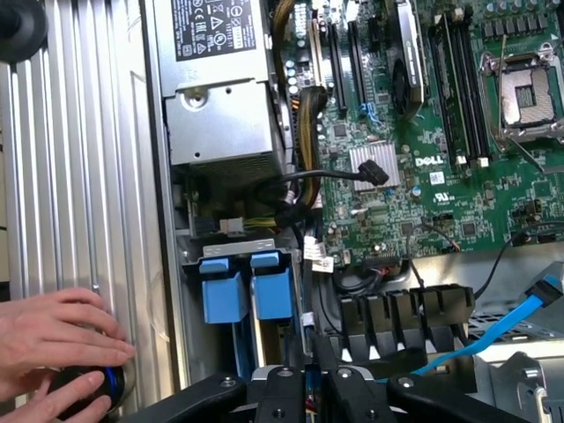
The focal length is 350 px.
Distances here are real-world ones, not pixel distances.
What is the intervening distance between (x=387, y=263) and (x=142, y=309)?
26.4 cm

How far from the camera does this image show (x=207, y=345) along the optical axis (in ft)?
0.79

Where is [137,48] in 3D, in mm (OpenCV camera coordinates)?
(-166, -194, 398)

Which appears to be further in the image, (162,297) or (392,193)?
(162,297)

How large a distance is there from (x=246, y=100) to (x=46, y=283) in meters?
0.34

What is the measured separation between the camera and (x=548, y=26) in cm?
34.0

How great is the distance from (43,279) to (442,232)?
1.419ft

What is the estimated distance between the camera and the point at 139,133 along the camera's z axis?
0.39m

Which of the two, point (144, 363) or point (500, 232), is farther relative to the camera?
point (144, 363)

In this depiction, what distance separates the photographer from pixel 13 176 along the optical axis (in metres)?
0.40

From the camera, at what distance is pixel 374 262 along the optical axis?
332 millimetres

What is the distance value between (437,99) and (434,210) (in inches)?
4.40

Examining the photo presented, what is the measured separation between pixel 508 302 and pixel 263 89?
0.31 meters

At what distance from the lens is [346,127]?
35.0cm

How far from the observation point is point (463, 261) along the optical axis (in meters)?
0.35

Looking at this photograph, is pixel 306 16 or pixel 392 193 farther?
pixel 306 16

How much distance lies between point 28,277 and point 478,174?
49.5 cm

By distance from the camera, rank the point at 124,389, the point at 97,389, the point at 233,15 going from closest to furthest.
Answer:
the point at 233,15 → the point at 97,389 → the point at 124,389

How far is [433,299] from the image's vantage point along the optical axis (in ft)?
0.85

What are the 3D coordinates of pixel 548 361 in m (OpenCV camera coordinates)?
(0.191, 0.105, 0.245)

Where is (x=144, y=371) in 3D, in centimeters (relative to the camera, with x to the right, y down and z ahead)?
(-14.7, 16.9, 37.2)

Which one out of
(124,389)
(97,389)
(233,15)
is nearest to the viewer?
(233,15)

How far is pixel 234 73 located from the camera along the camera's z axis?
209mm
